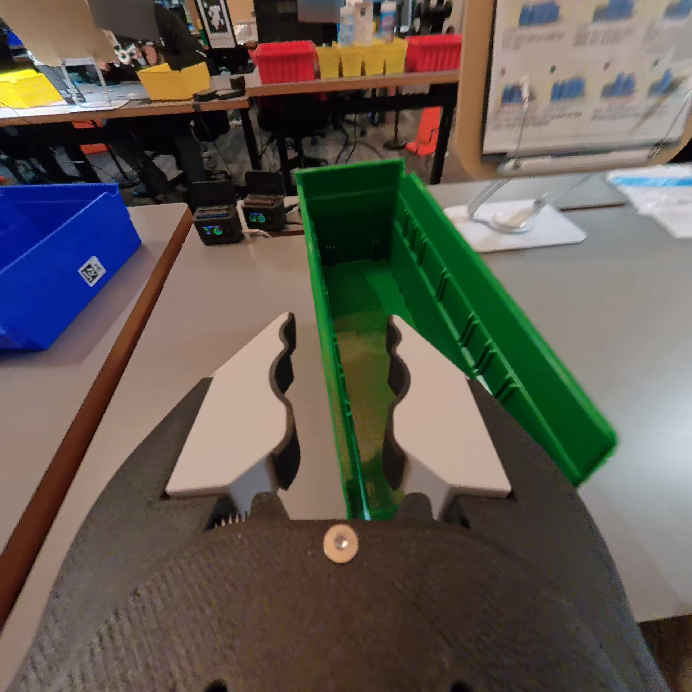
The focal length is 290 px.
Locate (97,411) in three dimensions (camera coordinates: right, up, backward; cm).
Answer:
(-28.9, -7.6, -33.7)

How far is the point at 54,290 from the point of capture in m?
0.385

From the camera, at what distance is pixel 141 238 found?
1.849 ft

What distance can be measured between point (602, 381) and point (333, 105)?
5.759 ft

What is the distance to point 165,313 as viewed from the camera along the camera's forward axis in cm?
43.3

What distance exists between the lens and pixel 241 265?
0.506 m

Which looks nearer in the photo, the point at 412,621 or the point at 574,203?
the point at 412,621

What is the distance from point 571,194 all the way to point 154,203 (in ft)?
8.705

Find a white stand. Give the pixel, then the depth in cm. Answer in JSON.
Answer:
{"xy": [517, 221], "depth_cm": 55.6}

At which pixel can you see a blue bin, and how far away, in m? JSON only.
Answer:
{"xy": [56, 258], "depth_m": 0.382}

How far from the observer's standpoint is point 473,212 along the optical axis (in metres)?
0.562

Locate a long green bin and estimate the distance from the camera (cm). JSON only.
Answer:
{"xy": [430, 299], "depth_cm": 24.6}

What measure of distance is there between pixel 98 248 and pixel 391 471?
1.883ft

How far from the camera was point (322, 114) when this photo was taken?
1524 mm

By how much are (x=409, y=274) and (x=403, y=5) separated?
3.424 meters

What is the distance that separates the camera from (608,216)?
575 mm

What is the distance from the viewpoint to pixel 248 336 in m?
0.399

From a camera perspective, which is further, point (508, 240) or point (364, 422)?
point (508, 240)

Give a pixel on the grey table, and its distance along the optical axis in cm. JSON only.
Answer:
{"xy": [232, 284], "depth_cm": 47.4}

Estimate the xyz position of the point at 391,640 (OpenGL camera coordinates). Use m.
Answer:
(0.006, -0.041, -0.040)

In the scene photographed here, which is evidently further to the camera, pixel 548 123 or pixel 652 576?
pixel 548 123
